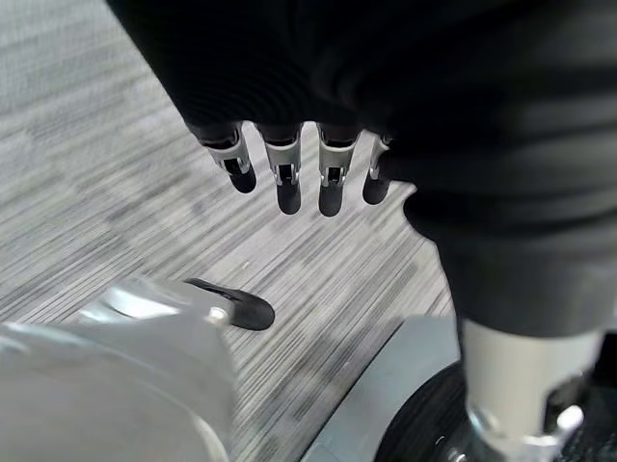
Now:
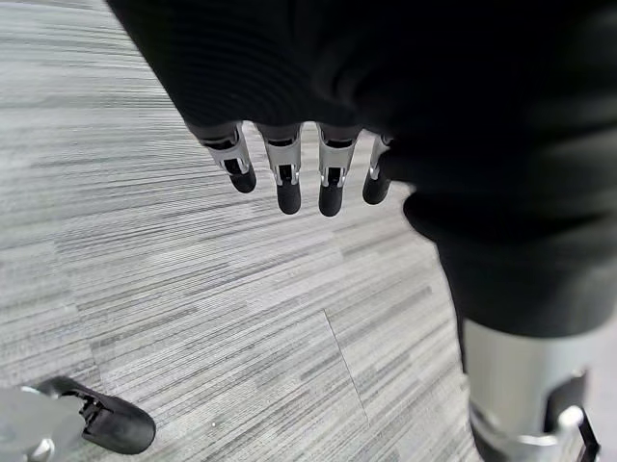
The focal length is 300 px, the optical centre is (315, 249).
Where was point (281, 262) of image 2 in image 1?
hidden
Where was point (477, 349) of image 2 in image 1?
on the gripper
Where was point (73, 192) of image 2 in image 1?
[60, 68]
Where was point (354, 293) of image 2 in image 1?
hidden
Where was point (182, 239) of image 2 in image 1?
hidden
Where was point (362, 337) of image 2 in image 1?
hidden
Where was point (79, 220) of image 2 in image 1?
[77, 95]
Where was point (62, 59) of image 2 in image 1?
out of view
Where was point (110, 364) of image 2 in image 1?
[158, 216]
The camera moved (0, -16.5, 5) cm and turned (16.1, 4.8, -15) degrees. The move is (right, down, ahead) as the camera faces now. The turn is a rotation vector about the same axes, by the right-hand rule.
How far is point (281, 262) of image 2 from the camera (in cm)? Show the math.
Same point in image 1: hidden, so can't triangulate
Depth ≈ 65.3 cm
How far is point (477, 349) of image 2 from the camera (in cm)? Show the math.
Same point in image 1: it moves with the camera, so can't triangulate
Depth ≈ 6.6 cm
